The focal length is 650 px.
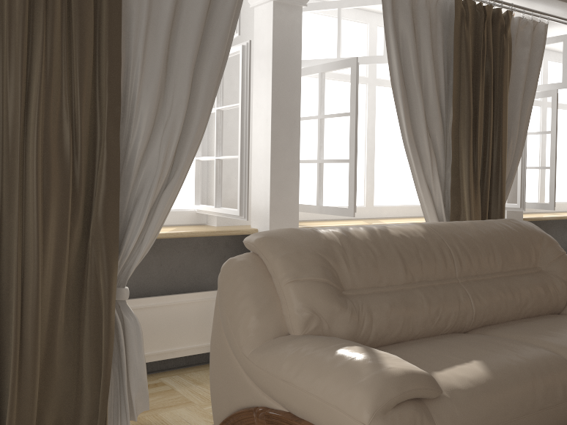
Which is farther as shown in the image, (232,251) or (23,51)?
(232,251)

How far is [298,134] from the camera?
3.72 meters

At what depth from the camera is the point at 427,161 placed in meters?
3.81

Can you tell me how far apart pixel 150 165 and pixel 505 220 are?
6.04 ft

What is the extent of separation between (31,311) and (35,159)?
1.88ft

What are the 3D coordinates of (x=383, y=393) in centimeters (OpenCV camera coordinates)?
(28, 51, 184)

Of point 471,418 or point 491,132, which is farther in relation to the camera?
point 491,132

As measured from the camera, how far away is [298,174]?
3735mm

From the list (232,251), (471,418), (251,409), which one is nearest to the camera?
(471,418)

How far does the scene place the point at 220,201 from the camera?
11.8 feet

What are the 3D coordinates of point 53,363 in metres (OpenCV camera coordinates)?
(-0.91, 0.60, 2.64)

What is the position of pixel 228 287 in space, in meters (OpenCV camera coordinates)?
(-0.21, 0.29, 2.52)

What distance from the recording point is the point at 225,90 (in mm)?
3851

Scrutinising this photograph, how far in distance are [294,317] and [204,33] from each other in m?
1.44

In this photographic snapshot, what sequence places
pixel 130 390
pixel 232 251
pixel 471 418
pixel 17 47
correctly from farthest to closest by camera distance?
pixel 232 251 → pixel 130 390 → pixel 17 47 → pixel 471 418

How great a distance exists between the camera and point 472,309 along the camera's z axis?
2.78 meters

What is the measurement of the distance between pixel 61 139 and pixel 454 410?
175 cm

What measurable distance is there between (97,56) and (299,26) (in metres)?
1.38

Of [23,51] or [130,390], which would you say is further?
[130,390]

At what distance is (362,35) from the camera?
462cm

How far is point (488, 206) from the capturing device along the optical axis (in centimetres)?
406

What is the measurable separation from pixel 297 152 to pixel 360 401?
209 cm

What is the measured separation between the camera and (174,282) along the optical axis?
12.3ft
